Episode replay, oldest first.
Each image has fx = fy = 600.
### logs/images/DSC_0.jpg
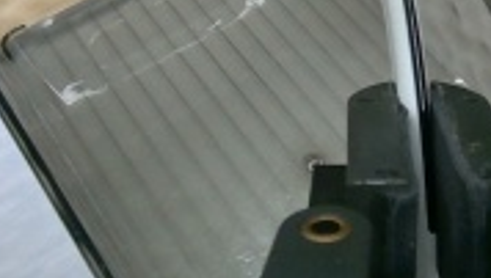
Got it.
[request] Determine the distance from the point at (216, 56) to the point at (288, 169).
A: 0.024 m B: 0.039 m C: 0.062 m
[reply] C: 0.062 m
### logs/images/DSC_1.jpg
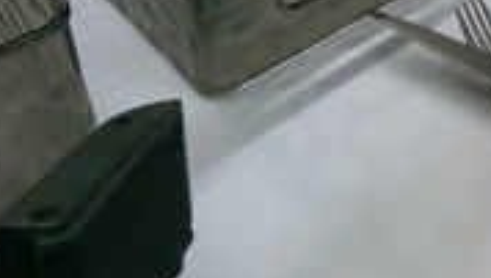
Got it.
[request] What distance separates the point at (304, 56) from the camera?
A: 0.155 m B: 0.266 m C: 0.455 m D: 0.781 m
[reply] B: 0.266 m
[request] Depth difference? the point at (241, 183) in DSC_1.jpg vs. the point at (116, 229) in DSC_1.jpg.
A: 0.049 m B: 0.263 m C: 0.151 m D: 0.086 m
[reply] C: 0.151 m
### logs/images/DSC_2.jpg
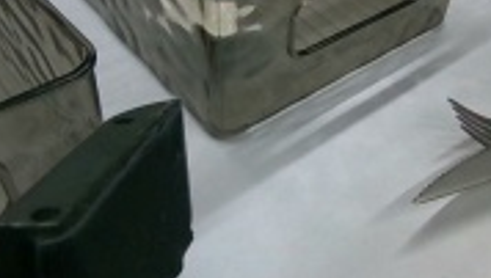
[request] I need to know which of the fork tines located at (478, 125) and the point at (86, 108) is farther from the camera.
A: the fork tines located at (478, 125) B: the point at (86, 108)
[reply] A: the fork tines located at (478, 125)
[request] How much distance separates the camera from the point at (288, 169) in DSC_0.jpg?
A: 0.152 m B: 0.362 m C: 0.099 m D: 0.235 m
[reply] D: 0.235 m
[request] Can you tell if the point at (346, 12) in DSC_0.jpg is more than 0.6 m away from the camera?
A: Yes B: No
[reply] B: No
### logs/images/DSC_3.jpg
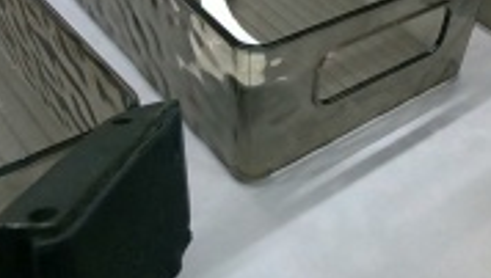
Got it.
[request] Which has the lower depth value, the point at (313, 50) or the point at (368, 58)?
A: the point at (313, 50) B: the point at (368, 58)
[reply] A: the point at (313, 50)
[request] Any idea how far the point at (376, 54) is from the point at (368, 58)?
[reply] 0.008 m.
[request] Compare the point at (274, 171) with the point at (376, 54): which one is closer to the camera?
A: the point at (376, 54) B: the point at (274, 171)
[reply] B: the point at (274, 171)
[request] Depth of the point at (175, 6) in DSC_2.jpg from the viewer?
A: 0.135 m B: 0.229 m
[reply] B: 0.229 m
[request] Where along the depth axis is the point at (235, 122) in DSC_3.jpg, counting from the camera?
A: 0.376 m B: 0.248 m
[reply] B: 0.248 m
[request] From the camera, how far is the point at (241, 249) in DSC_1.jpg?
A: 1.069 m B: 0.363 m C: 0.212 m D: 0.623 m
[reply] C: 0.212 m
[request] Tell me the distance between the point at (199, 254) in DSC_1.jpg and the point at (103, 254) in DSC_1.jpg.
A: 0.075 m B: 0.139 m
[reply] B: 0.139 m
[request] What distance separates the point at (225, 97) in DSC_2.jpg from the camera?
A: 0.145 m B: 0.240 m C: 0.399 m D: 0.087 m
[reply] B: 0.240 m
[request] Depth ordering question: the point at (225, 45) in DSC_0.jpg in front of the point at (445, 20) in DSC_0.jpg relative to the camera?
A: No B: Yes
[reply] A: No
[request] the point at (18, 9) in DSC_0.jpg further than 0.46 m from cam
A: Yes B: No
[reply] B: No
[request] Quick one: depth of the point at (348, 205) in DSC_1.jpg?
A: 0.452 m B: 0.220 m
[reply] B: 0.220 m
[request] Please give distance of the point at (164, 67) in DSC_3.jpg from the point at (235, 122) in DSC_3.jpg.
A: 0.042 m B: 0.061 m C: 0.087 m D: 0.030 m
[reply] B: 0.061 m
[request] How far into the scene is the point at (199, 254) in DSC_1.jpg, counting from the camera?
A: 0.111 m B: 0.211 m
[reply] B: 0.211 m
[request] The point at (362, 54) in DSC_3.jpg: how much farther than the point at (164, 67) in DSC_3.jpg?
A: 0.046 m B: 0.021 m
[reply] A: 0.046 m
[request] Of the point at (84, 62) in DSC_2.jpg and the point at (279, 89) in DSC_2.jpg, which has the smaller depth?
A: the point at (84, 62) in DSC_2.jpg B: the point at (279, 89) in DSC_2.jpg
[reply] A: the point at (84, 62) in DSC_2.jpg
